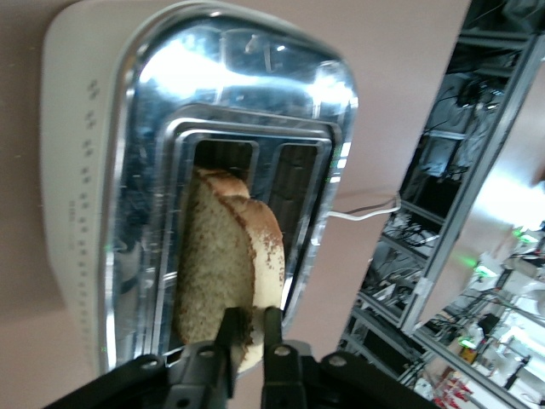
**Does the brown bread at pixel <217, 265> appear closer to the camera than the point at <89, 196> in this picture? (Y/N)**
N

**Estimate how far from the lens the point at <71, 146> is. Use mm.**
approx. 166 millimeters

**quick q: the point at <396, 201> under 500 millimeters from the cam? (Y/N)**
N

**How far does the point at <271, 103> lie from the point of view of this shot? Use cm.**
approx. 15.8 centimeters

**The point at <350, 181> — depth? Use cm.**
approx. 57.5 centimeters

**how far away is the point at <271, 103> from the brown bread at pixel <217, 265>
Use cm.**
approx. 8.3 centimeters

